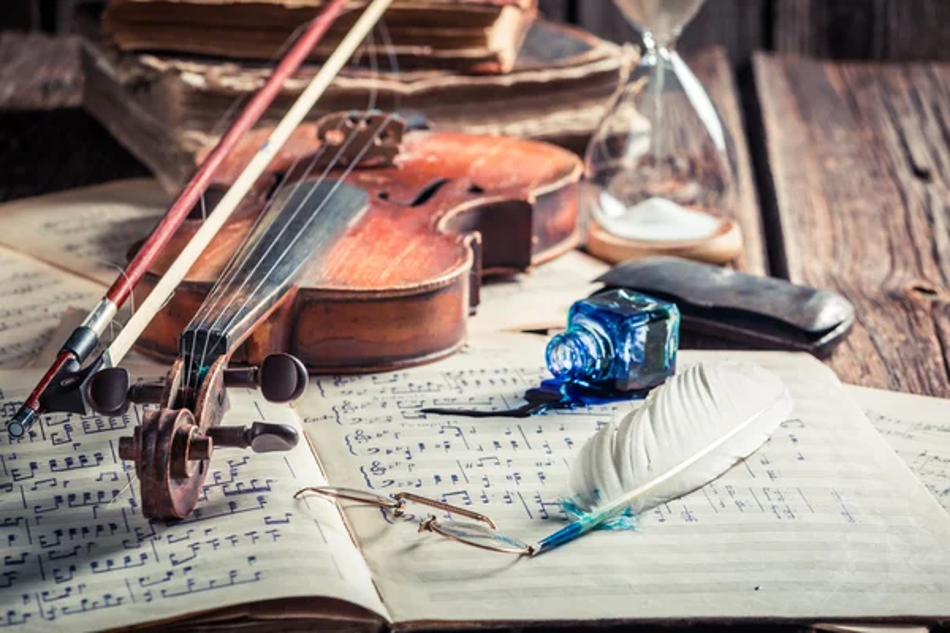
Estimate the physical length of the eyeglasses at 433,524 from the picture.
10.5 centimetres

Out of the black leather case at 740,303 and the eyeglasses at 433,524, which is closer in?
the eyeglasses

Please estimate the real-world length of the worn book cover at 444,97, taking its longest visible dimension.
34.5 centimetres

Range to the worn book cover at 444,97?
139.9 centimetres

Could you work out the distance between the worn book cover at 444,97 and the eyeglasses at 433,524?
50.1 centimetres

